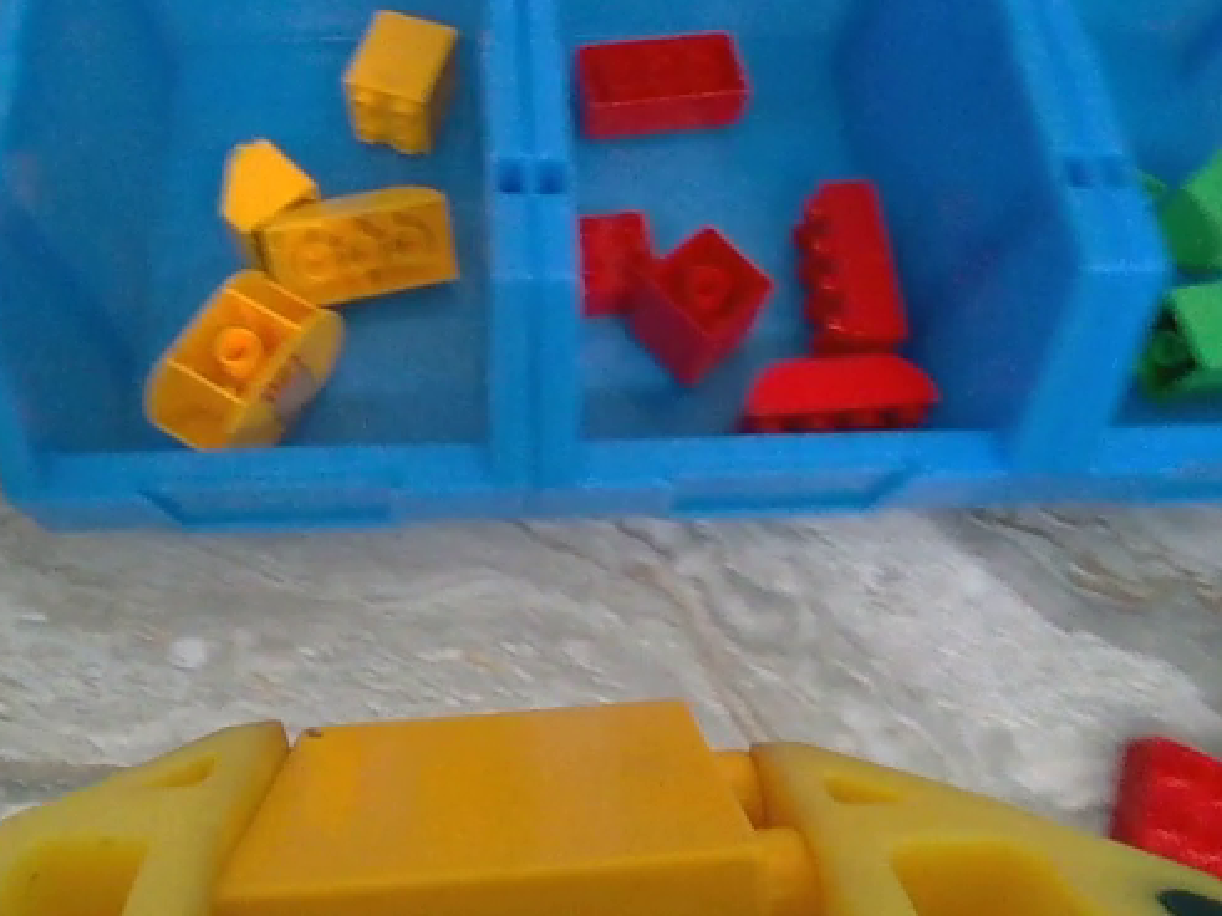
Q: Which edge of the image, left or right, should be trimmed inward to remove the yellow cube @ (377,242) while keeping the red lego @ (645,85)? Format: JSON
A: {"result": "left"}
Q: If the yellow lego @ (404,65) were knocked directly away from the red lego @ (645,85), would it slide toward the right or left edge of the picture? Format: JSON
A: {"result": "left"}
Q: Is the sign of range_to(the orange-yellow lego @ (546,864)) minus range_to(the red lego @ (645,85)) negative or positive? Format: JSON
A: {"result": "negative"}
